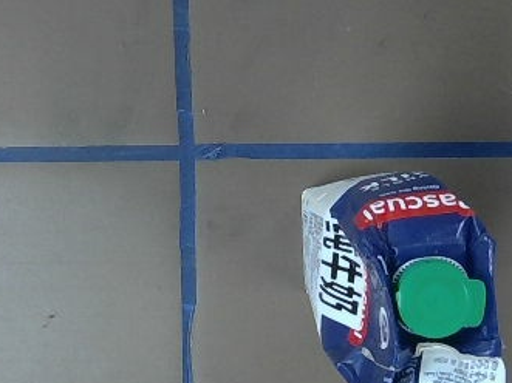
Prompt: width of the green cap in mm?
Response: approximately 35 millimetres

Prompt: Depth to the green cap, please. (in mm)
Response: approximately 284 millimetres

